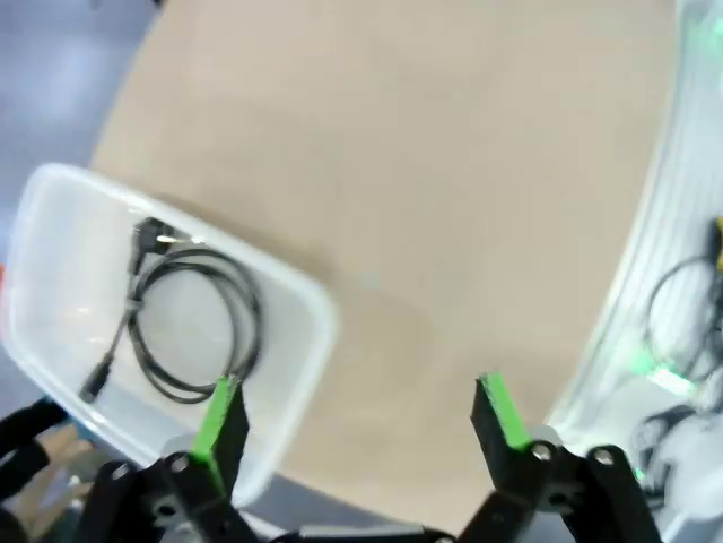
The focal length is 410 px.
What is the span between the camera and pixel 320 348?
0.293 m

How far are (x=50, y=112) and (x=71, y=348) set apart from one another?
1663mm

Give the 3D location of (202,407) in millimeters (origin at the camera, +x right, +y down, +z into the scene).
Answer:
(-168, 137, 400)

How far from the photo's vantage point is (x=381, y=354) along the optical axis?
39.7 cm

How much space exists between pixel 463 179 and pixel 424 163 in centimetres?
4.1

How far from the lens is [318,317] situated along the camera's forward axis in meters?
0.291

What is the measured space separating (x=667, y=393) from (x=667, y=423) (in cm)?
7.3

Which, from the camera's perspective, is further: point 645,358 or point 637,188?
point 645,358

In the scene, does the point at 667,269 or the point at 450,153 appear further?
the point at 667,269

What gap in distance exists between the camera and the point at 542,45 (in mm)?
356

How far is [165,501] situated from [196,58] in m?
0.449

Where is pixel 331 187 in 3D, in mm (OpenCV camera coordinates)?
(-28, -88, 389)

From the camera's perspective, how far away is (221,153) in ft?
1.295

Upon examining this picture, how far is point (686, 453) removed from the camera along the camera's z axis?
372mm

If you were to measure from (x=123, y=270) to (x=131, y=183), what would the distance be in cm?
9.9

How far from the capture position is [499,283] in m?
0.383

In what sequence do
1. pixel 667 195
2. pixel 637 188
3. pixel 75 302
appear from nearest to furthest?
pixel 637 188 < pixel 75 302 < pixel 667 195

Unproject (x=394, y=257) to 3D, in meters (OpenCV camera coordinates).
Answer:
(0.033, -0.020, 0.389)

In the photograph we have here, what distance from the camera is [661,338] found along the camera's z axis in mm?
512

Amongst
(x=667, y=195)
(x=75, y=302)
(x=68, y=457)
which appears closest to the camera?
(x=75, y=302)

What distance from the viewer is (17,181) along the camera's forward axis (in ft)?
4.548

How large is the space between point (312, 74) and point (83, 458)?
1.856 metres

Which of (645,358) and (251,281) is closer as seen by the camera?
(251,281)
